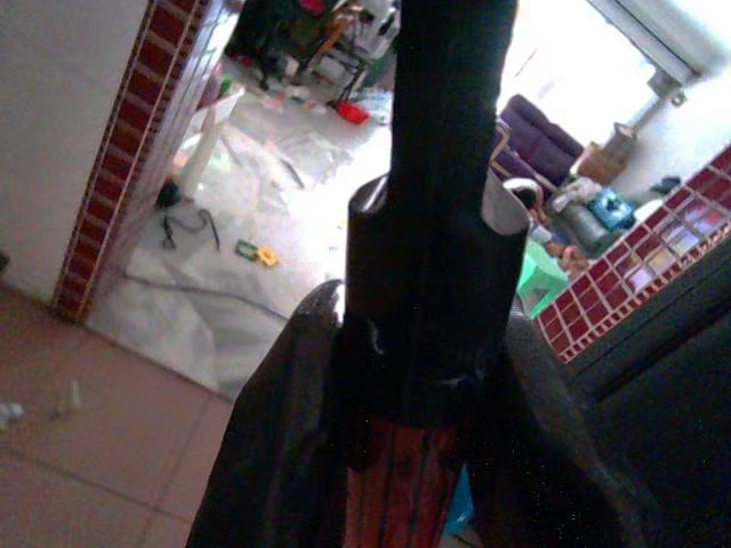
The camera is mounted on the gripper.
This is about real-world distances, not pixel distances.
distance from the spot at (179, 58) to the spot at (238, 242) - 0.83 m
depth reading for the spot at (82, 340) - 0.94 m
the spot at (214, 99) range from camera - 1.10 m
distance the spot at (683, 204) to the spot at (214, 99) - 1.04 m
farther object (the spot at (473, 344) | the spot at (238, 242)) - the spot at (238, 242)
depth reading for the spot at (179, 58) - 0.68 m
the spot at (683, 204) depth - 0.90 m
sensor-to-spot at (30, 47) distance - 0.71 m
